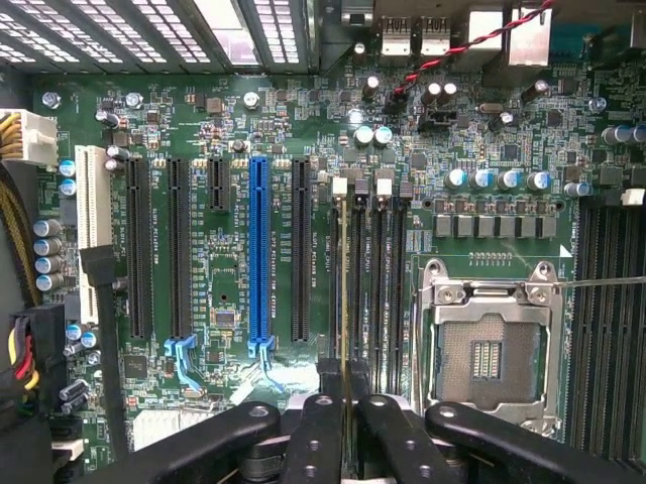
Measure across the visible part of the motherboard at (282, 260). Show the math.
True span ≈ 27.0 cm
Opposite edges: (46, 273), (577, 244)
Span in the image = sqrt((577 - 46)^2 + (273 - 244)^2) = 532 px
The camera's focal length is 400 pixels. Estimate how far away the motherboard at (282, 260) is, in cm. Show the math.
Depth = focal length * true span / span in the image = 400 * 27.0 / 532 = 20.3 cm
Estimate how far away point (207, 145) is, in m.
0.20
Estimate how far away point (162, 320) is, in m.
0.21
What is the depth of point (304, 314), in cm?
19.8
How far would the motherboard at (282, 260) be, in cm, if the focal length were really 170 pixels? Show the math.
Depth = focal length * true span / span in the image = 170 * 27.0 / 532 = 8.6 cm
